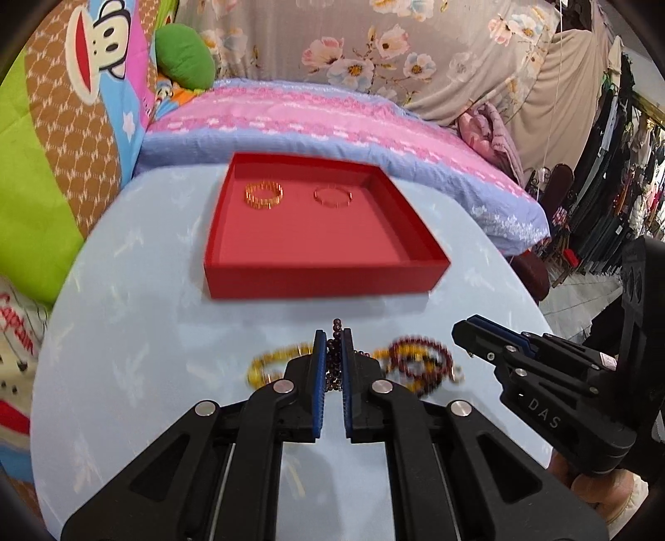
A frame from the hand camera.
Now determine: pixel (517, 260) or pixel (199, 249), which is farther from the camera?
Pixel (517, 260).
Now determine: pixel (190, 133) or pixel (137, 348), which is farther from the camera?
Pixel (190, 133).
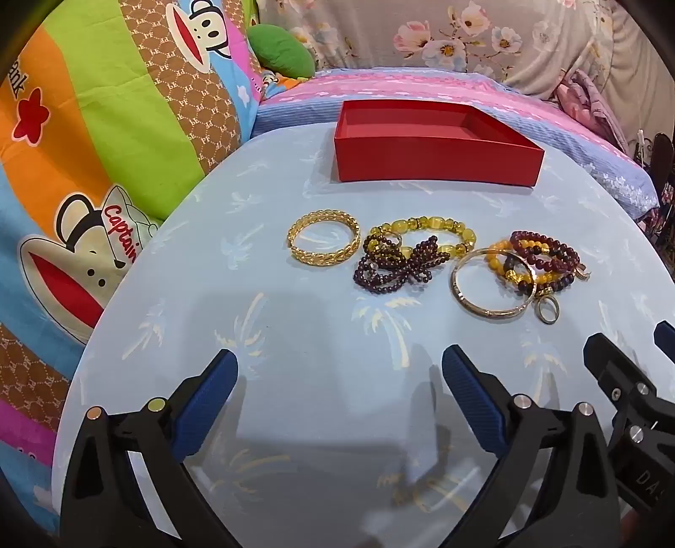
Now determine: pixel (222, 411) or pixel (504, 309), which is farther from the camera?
Pixel (504, 309).
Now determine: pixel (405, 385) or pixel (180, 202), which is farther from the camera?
Pixel (180, 202).
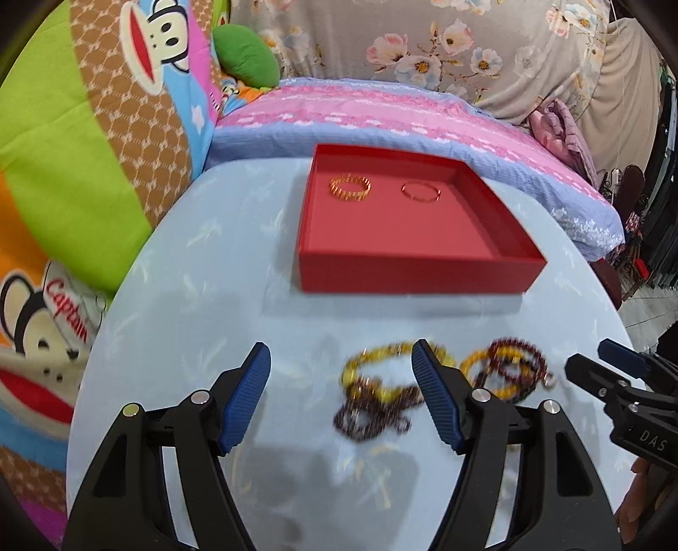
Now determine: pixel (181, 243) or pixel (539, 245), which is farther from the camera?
Pixel (539, 245).
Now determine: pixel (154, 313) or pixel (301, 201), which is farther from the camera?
Pixel (301, 201).
